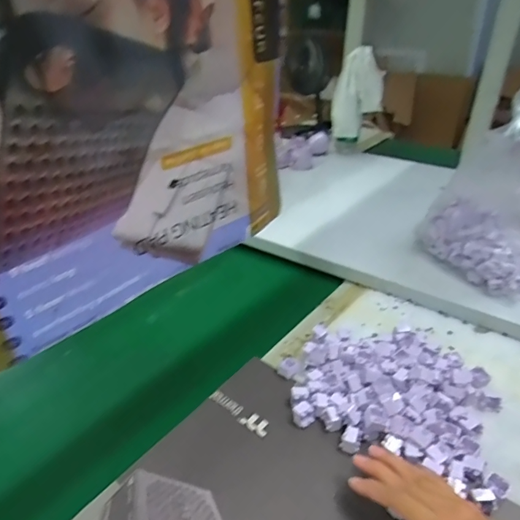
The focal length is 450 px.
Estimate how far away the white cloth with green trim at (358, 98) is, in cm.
114.1
